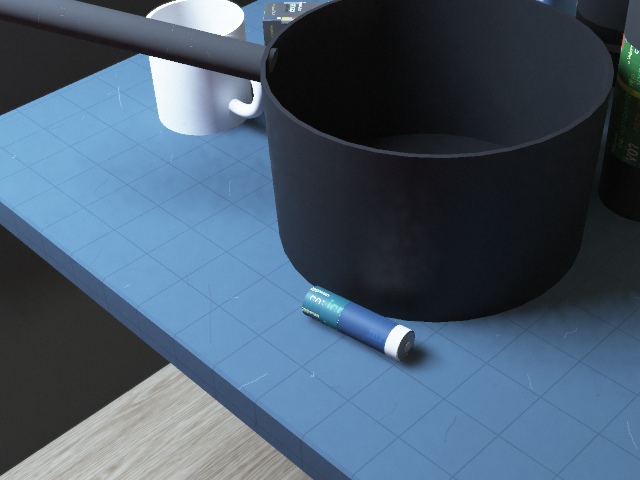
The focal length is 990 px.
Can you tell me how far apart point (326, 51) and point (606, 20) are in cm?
24.4

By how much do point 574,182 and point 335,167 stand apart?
0.132 metres

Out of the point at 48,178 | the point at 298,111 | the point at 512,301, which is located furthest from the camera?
the point at 48,178

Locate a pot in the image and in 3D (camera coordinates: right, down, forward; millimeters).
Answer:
[411,102], at (64, -96, 695)

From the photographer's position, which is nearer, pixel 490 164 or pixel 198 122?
pixel 490 164

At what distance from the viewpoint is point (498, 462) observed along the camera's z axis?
487mm

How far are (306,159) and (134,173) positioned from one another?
204 millimetres

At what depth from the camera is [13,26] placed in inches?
40.12

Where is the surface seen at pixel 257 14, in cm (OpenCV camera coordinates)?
(-5.5, -20.0, 87.9)

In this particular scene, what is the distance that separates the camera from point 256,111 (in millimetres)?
699

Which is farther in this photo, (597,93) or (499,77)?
(499,77)

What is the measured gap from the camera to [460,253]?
532mm

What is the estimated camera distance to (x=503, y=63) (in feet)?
2.159

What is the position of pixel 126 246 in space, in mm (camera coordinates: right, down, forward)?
(-123, 4, 631)

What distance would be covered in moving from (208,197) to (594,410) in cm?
29.2

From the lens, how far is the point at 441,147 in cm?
69.6

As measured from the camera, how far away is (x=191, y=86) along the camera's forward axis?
70.3 cm

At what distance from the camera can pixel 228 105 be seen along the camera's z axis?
0.721 m
